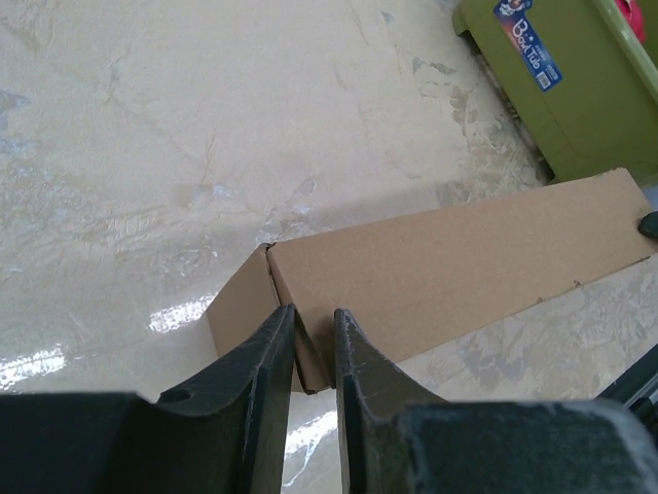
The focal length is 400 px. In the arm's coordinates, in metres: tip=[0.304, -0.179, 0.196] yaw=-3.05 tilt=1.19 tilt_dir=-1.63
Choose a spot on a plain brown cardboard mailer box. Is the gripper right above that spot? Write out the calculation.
Plain brown cardboard mailer box: at (424, 278)
Spot straight below the gripper: (309, 318)
Gap right in the image ≈ 0.055 m
Gap up in the image ≈ 0.022 m
Image right, in the arm's axes = (cos(yaw), sin(yaw)) = (cos(-3.05), sin(-3.05)) = (-0.996, -0.091)
Image up, in the arm's axes = (-sin(yaw), cos(yaw)) = (0.091, -0.996)
Move = gap right × image right + gap up × image up = 0.055 × (-0.996, -0.091) + 0.022 × (0.091, -0.996) = (-0.053, -0.027) m
Target = tip + move = (0.304, -0.179) + (-0.053, -0.027) = (0.251, -0.206) m
Distance to move = √((-0.053)² + (-0.027)²) = 0.059 m
Lined up (within 0.02 m)? 0.059 ≥ 0.02, so no
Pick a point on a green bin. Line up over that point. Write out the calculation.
Green bin: at (592, 124)
Spot straight below the gripper: (309, 318)
Gap right in the image ≈ 0.360 m
Gap up in the image ≈ 0.251 m
Image right, in the arm's axes = (cos(yaw), sin(yaw)) = (cos(-3.05), sin(-3.05)) = (-0.996, -0.091)
Image up, in the arm's axes = (-sin(yaw), cos(yaw)) = (0.091, -0.996)
Move = gap right × image right + gap up × image up = 0.360 × (-0.996, -0.091) + 0.251 × (0.091, -0.996) = (-0.336, -0.283) m
Target = tip + move = (0.304, -0.179) + (-0.336, -0.283) = (-0.032, -0.462) m
Distance to move = √((-0.336)² + (-0.283)²) = 0.439 m
Lined up already (within 0.02 m)? 0.439 ≥ 0.02, so no
